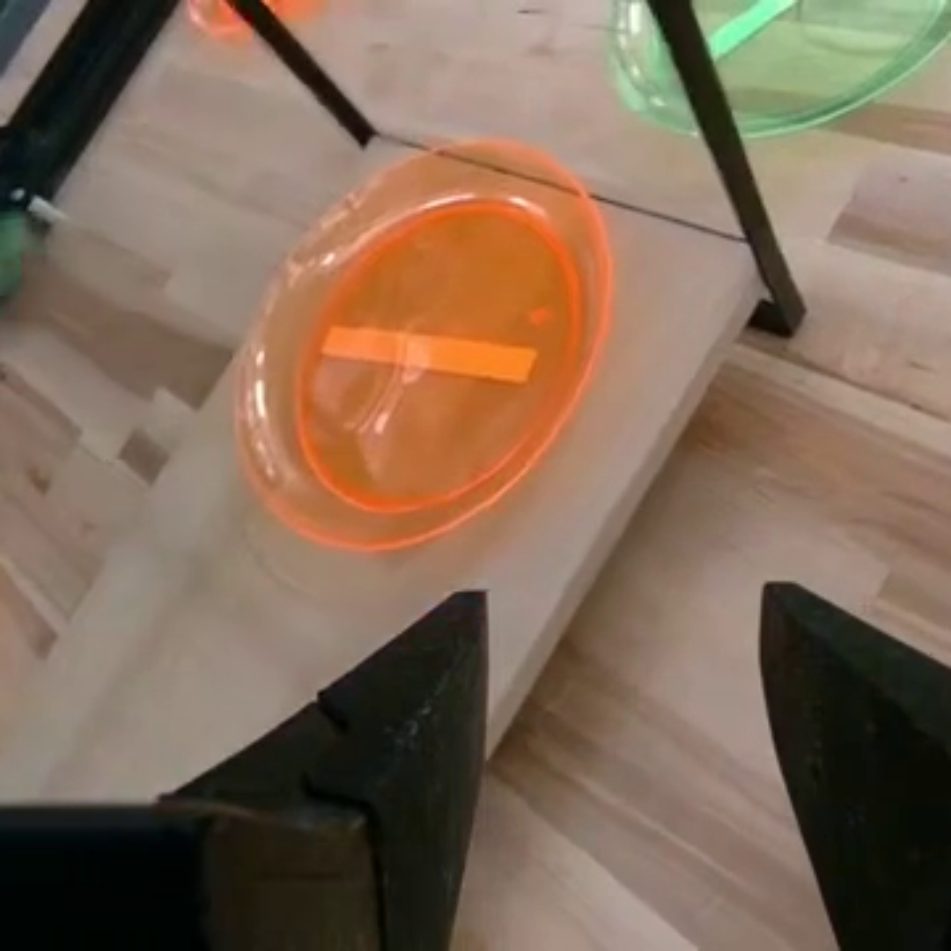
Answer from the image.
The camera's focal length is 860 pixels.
> how far do the fingers have to go forward to get to the orange plate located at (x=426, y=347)
Measure in centimetres.
21.8 cm
> Need the left-right offset of the orange plate wrt the fingertips. Measure in centimetres.
left by 5.5 cm
